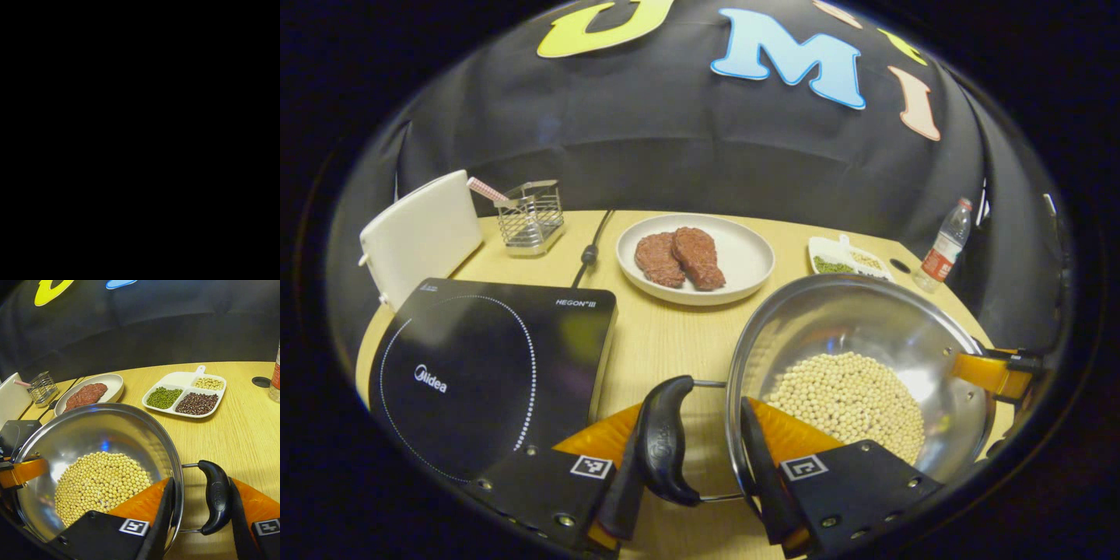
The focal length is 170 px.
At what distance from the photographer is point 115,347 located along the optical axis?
537 mm

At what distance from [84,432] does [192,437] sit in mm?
185

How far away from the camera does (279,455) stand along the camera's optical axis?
162 millimetres

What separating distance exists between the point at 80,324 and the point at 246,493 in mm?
704

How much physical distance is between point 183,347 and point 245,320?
228mm

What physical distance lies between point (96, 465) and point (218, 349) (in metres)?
0.497

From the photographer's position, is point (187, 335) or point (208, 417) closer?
point (208, 417)

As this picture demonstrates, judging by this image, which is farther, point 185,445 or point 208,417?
point 208,417

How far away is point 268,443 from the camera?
18.4 centimetres

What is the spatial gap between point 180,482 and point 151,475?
84 millimetres

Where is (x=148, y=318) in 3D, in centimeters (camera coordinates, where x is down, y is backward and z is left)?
(-36.2, -42.9, 0.8)

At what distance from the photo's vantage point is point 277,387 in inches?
8.66

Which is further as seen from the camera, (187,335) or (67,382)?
(67,382)

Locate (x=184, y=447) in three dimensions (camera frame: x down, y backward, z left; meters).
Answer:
(0.050, -0.242, -0.067)

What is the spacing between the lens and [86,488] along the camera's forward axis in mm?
223

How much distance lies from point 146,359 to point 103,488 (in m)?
0.482

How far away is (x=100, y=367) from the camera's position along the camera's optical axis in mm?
619

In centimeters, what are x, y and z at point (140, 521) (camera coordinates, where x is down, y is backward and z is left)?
(6.5, -7.8, 0.7)

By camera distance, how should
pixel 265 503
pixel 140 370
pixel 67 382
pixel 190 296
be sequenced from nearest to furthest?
pixel 265 503
pixel 190 296
pixel 140 370
pixel 67 382

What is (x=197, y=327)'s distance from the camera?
40.3 cm

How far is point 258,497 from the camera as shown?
0.080 metres

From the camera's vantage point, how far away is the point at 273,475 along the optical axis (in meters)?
0.146

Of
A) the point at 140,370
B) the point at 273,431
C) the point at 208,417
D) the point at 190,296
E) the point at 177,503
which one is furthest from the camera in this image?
the point at 140,370
